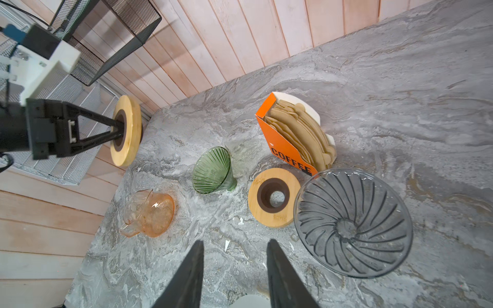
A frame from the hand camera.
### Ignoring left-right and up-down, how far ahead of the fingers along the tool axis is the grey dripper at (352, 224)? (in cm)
10.8

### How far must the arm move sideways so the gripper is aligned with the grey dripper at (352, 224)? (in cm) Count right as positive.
16.6

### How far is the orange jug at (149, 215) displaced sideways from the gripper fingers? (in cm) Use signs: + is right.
-20.5

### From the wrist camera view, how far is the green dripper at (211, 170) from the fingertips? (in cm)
29.5

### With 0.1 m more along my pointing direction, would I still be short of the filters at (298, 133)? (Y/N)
Y.

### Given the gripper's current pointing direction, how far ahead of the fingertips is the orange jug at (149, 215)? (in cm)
25.1

